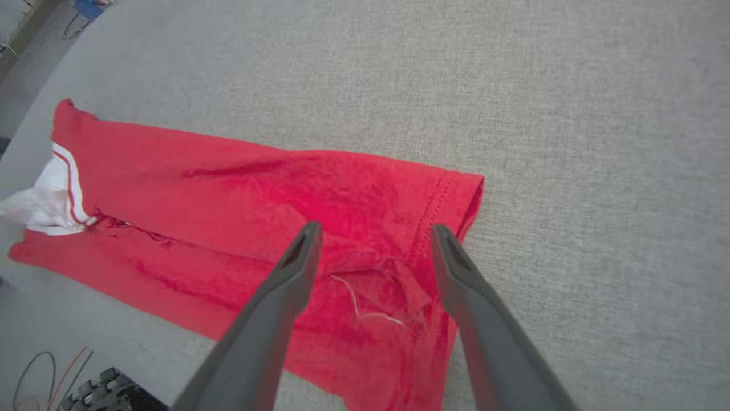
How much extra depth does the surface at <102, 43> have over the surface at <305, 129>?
177 mm
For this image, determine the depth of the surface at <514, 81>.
167 mm
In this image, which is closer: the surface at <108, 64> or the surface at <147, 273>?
The surface at <147, 273>
